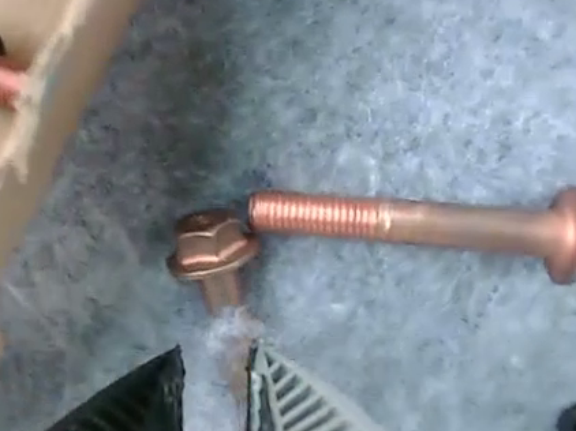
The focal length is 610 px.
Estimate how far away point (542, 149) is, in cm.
13.1
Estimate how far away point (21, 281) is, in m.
0.15
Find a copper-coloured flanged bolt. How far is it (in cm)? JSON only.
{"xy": [213, 243], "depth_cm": 13.1}
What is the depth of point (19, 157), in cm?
9.2
